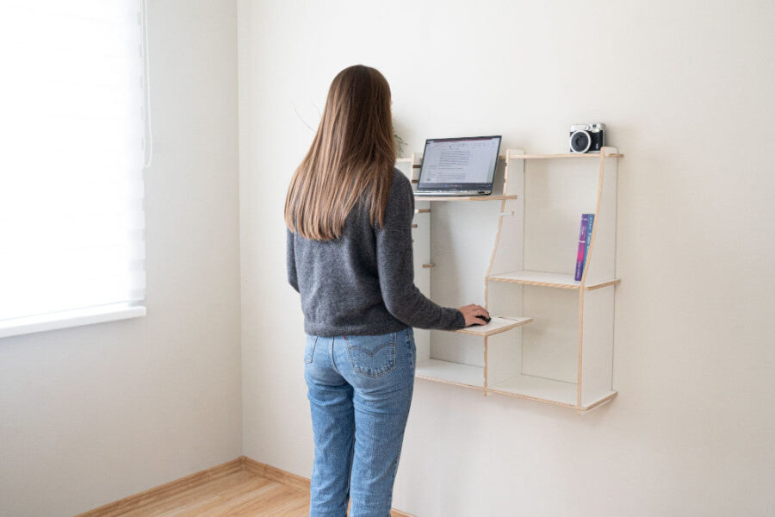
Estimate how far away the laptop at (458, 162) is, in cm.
229.9
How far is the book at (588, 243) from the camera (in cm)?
201.6
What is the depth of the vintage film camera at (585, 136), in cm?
203.5
